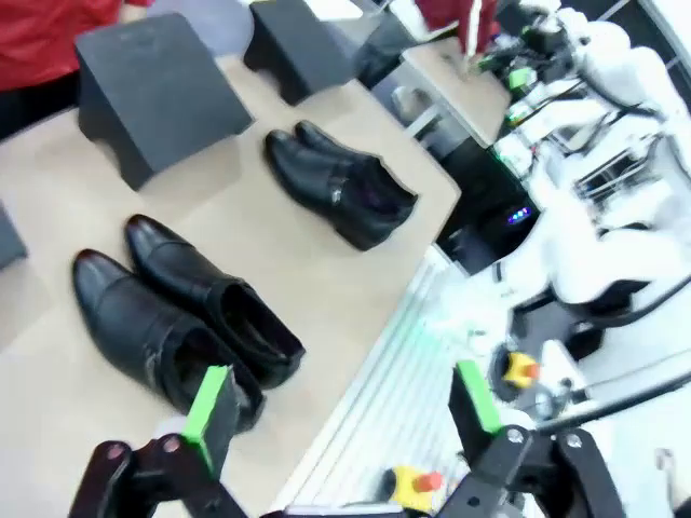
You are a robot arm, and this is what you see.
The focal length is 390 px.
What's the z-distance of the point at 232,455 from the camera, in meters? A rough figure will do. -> Approx. 0.40 m.
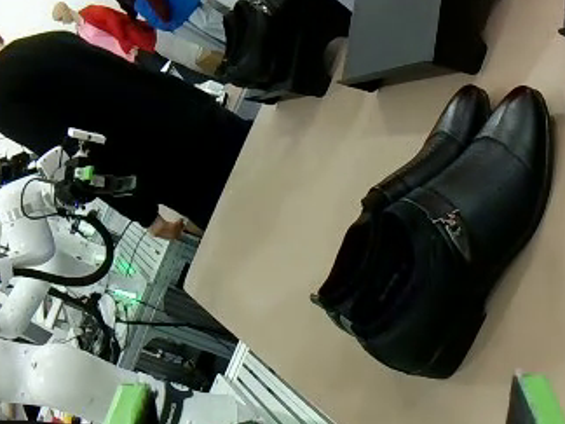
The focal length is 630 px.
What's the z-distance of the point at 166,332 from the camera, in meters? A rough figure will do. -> Approx. 2.12 m.
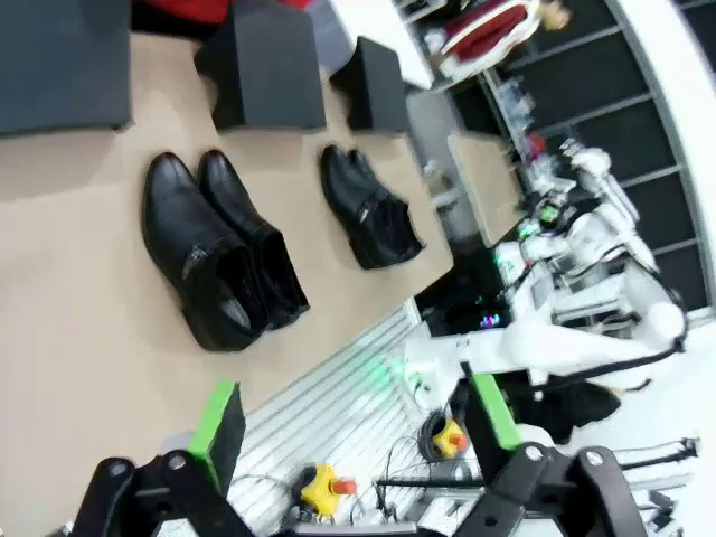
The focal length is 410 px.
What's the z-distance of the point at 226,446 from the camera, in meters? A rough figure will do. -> Approx. 0.12 m.
